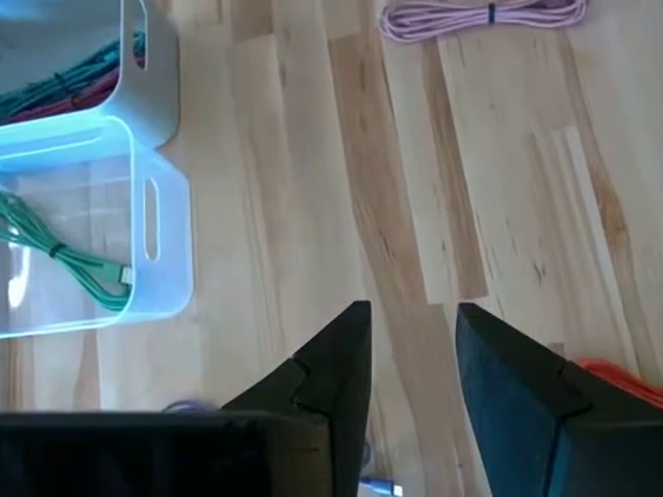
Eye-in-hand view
Q1. What's the depth to point (x=381, y=145)?
A1. 351 millimeters

Q2. Camera-to-point (x=126, y=211) range?
A2. 393 millimeters

Q3. Which object, point (x=14, y=225) or point (x=582, y=78), has more distance to the camera?
A3. point (x=14, y=225)

